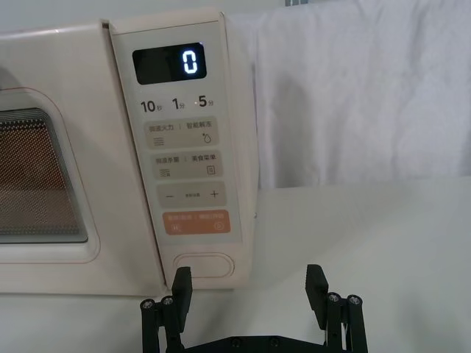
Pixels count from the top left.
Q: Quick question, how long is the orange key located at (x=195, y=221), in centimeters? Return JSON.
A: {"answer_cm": 5.8}
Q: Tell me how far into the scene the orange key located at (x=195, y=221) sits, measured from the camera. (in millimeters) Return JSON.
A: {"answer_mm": 252}
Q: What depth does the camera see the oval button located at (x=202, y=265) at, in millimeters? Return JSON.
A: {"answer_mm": 269}
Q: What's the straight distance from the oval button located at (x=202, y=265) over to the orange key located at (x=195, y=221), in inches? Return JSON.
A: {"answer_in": 1.8}
